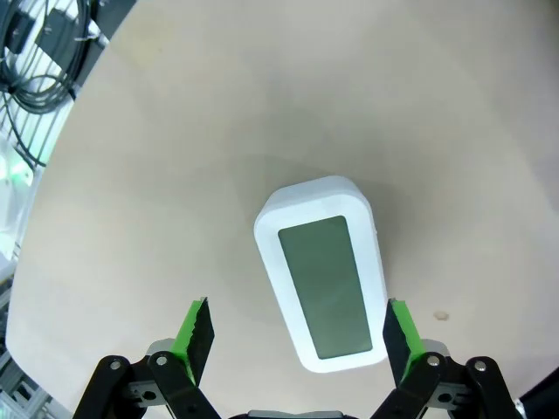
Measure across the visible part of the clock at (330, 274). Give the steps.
True size ≈ 6.9 cm
Edges: (273, 288), (380, 262)
Size in the image = √((380 - 273)² + (288 - 262)²) = 110 px
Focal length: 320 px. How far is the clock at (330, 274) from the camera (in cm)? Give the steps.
Distance from the camera = focal length × true size / size in the image = 320 × 6.9 / 110 = 20.1 cm
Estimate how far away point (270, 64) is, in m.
0.194
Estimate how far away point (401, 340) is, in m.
0.109
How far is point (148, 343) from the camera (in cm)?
29.7
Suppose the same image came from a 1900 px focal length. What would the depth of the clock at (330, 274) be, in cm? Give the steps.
Distance from the camera = focal length × true size / size in the image = 1900 × 6.9 / 110 = 119.2 cm
